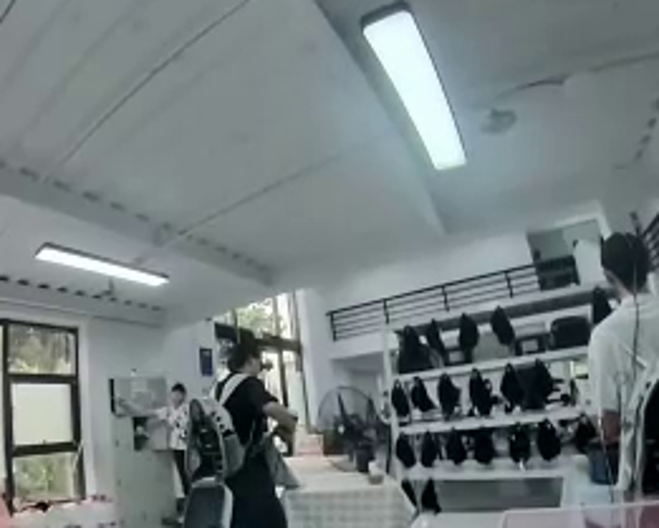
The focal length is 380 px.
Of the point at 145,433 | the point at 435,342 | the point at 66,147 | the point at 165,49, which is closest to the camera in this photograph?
the point at 165,49

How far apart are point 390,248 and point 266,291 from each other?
1422 millimetres

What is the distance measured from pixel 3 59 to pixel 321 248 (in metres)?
3.088

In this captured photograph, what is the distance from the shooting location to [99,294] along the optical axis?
4.042 metres

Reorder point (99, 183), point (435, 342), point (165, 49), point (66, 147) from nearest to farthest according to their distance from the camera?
point (165, 49) < point (66, 147) < point (99, 183) < point (435, 342)

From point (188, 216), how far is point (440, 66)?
2035 mm

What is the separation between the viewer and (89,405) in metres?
3.620

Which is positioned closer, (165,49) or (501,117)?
(165,49)

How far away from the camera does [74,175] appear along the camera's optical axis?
2181 millimetres

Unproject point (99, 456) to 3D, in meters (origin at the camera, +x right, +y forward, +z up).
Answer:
(-2.587, 3.400, -2.084)

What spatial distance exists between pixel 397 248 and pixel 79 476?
4.395 metres

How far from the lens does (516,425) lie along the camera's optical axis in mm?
2463

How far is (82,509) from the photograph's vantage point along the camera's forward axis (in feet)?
8.953

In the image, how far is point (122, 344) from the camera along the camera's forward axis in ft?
14.231

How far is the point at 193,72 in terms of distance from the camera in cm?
179.9

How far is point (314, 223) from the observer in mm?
3488

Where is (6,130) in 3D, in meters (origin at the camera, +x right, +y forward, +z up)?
(-1.675, 1.671, 0.860)

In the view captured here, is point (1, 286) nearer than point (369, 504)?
No

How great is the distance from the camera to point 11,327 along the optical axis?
3.292m

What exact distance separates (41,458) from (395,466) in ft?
12.311

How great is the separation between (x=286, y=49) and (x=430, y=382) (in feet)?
7.956

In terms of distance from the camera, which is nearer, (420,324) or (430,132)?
(430,132)

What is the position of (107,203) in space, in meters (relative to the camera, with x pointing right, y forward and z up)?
(-1.570, 2.540, 0.516)
